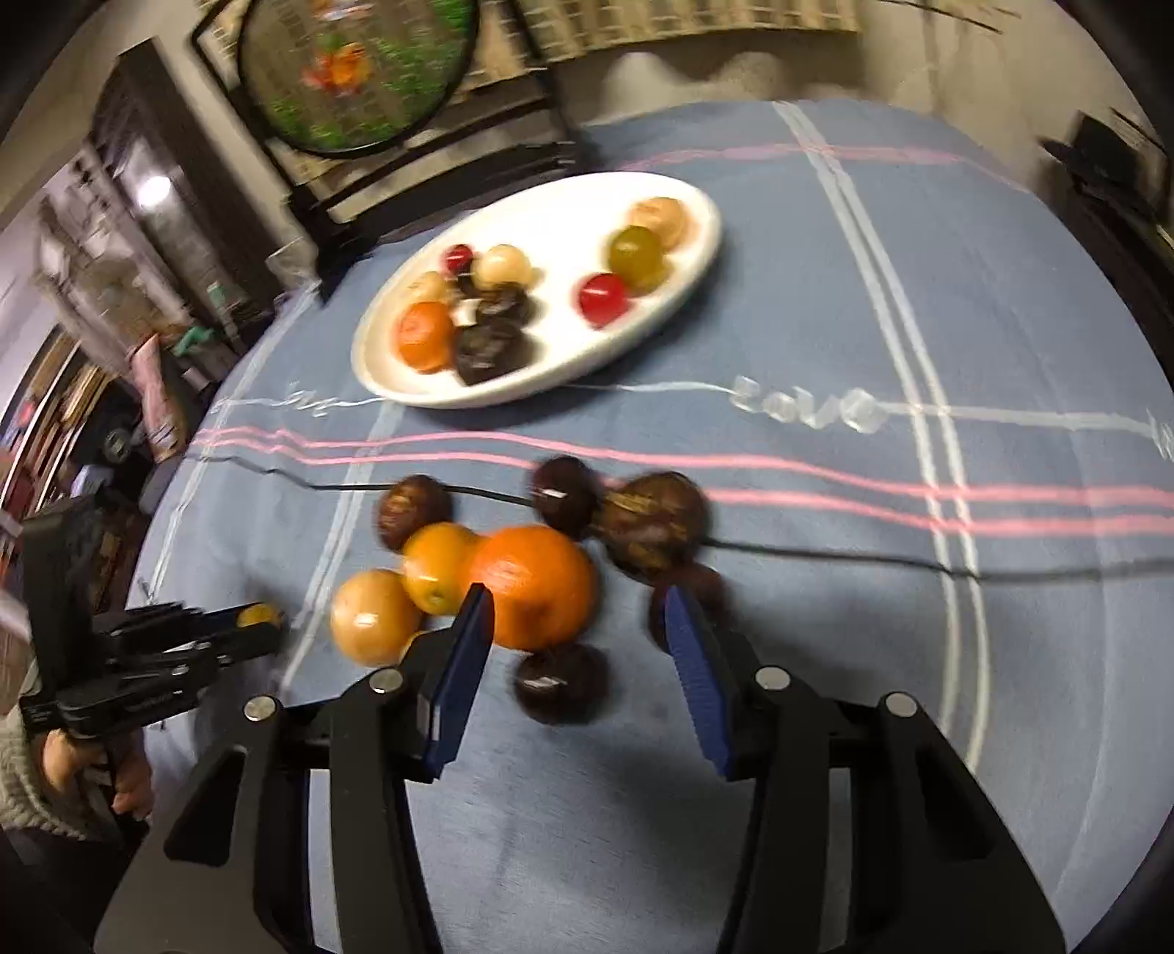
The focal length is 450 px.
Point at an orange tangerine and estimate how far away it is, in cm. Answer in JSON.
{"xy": [531, 587], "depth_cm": 14.1}
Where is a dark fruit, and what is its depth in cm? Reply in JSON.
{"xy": [560, 682], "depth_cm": 13.7}
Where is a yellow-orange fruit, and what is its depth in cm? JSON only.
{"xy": [436, 577], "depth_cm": 16.1}
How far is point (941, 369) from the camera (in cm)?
15.4
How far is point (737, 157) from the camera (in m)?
0.30
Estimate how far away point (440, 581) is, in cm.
16.0
